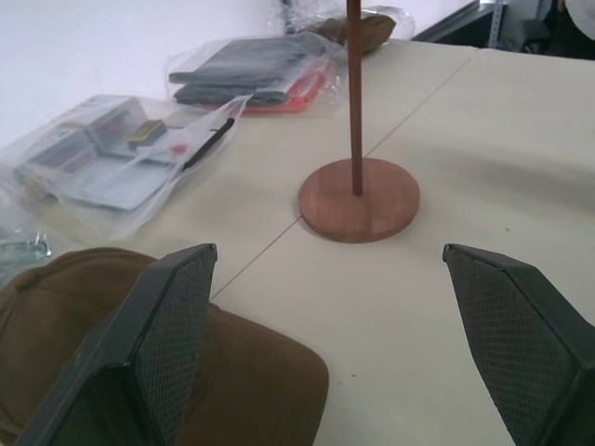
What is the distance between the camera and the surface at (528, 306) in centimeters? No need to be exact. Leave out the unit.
7

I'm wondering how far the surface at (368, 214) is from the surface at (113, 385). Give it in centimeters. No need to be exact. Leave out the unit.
35

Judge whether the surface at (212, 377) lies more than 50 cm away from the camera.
No.

